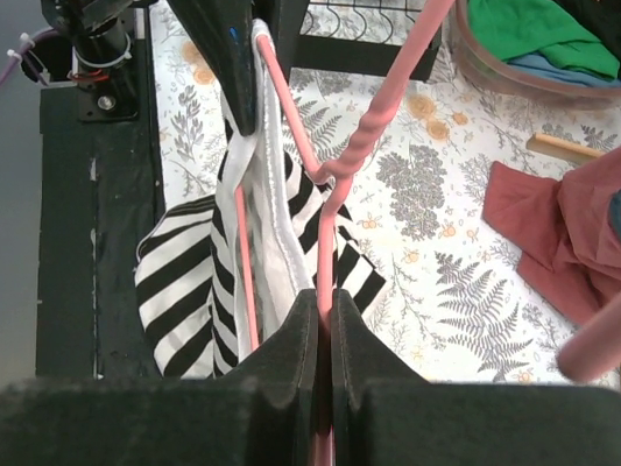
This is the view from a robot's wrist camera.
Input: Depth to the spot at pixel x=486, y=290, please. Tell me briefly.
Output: From where the picture was taken, the spot at pixel x=486, y=290 is about 20.4 inches away.
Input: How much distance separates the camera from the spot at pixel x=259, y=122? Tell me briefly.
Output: The spot at pixel x=259, y=122 lies at roughly 7.4 inches from the camera.
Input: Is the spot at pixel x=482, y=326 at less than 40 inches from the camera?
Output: yes
